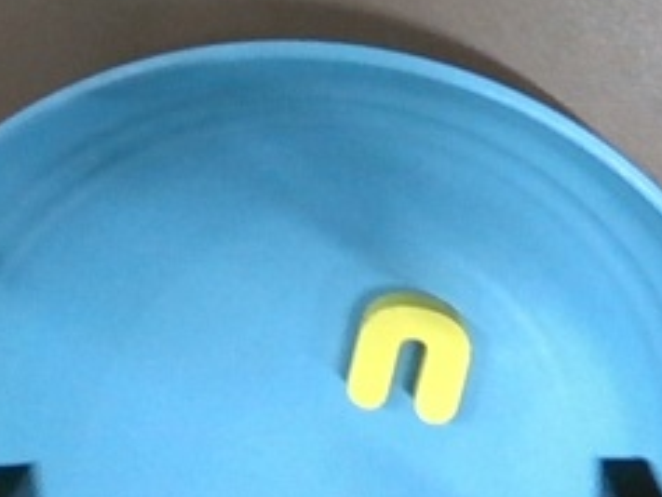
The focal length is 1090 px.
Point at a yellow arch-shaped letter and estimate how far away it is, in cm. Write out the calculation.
Location: (400, 319)
Edge pixels: (355, 342), (467, 368)
Size in the image = sqrt((467 - 355)^2 + (368 - 342)^2) = 115 px
True size: about 2.3 cm
Distance from the camera = focal length * true size / size in the image = 1090 * 2.3 / 115 = 21.8 cm
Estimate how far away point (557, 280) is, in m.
0.220
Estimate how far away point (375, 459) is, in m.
0.230
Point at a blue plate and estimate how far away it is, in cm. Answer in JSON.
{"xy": [121, 300], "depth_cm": 22.4}
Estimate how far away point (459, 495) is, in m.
0.231
